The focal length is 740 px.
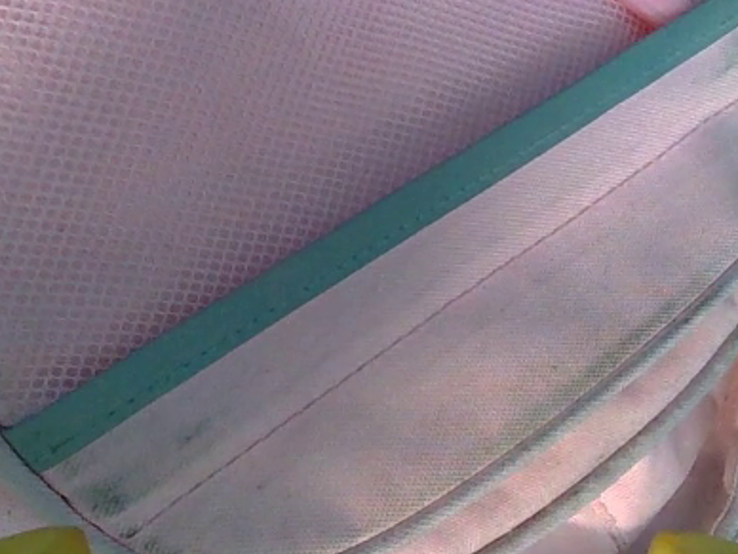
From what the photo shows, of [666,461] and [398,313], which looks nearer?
[398,313]

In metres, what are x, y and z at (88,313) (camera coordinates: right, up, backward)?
(-0.049, -0.006, -0.129)

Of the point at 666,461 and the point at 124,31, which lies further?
the point at 666,461

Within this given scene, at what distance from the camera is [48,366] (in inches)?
4.98

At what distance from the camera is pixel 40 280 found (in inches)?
4.99

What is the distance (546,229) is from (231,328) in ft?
0.231

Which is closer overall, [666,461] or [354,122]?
[354,122]

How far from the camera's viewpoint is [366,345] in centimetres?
14.5

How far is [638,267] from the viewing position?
166 mm

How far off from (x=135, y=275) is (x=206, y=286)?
13 millimetres

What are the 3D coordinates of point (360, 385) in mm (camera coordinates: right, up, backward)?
(-2, -21, -145)

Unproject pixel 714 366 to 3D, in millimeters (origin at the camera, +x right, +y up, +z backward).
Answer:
(87, -23, -187)

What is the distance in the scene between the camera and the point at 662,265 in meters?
0.168

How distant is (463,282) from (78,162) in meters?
0.077

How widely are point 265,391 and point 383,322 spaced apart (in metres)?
0.027

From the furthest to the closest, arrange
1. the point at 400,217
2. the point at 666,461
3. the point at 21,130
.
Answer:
the point at 666,461 → the point at 400,217 → the point at 21,130

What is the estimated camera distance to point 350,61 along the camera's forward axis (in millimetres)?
150

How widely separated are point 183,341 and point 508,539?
0.089 metres

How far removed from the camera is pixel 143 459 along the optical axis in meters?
0.130

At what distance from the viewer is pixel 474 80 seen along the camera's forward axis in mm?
160

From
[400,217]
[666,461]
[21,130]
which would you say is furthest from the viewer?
[666,461]

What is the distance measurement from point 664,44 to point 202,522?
14.4 cm

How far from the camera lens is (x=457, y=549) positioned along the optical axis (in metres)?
0.164
